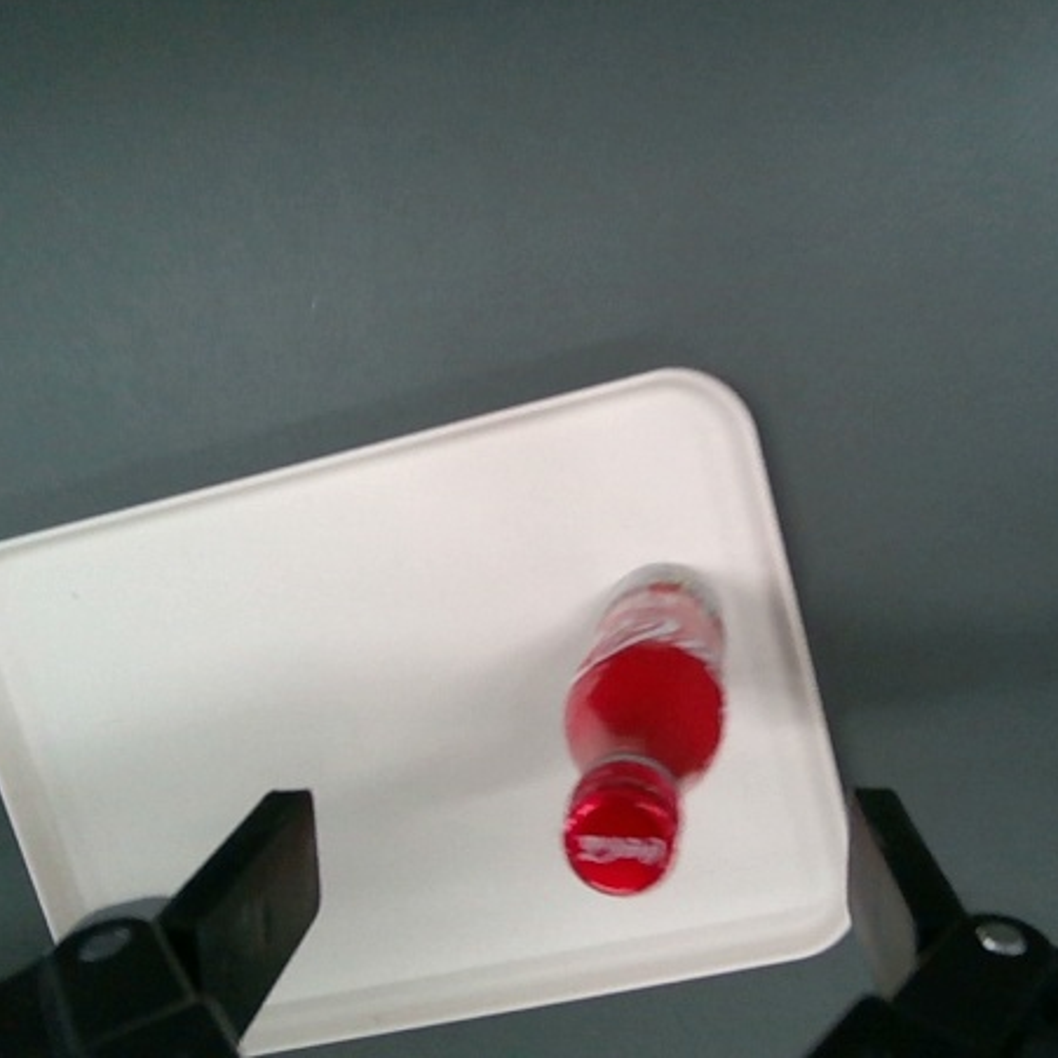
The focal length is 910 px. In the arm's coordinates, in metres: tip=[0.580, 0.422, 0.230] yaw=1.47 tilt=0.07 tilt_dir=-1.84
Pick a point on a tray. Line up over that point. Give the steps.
Tray: at (336, 634)
Where the gripper would land: (647, 557)
Offset right in the image ≈ -0.137 m
Offset up in the image ≈ -0.034 m
Image right, in the arm's axes = (cos(yaw), sin(yaw)) = (cos(1.47), sin(1.47)) = (0.101, 0.995)
Image up, in the arm's axes = (-sin(yaw), cos(yaw)) = (-0.995, 0.101)
Move = offset right × image right + offset up × image up = -0.137 × (0.101, 0.995) + (-0.034) × (-0.995, 0.101) = (0.020, -0.140) m
Goal = tip + move = (0.580, 0.422) + (0.020, -0.140) = (0.600, 0.282) m
Distance to move = √(0.020² + (-0.140)²) = 0.141 m
Lined up before the move (within 0.02 m)? 0.141 ≥ 0.02, so no
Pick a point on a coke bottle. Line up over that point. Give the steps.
Coke bottle: at (636, 742)
Where the gripper would land: (647, 557)
Offset right in the image ≈ 0.005 m
Offset up in the image ≈ -0.027 m
Image right, in the arm's axes = (cos(yaw), sin(yaw)) = (cos(1.47), sin(1.47)) = (0.101, 0.995)
Image up, in the arm's axes = (-sin(yaw), cos(yaw)) = (-0.995, 0.101)
Move = offset right × image right + offset up × image up = 0.005 × (0.101, 0.995) + (-0.027) × (-0.995, 0.101) = (0.027, 0.002) m
Goal = tip + move = (0.580, 0.422) + (0.027, 0.002) = (0.607, 0.424) m
Distance to move = √(0.027² + 0.002²) = 0.027 m
Lined up before the move (within 0.02 m)? 0.027 ≥ 0.02, so no
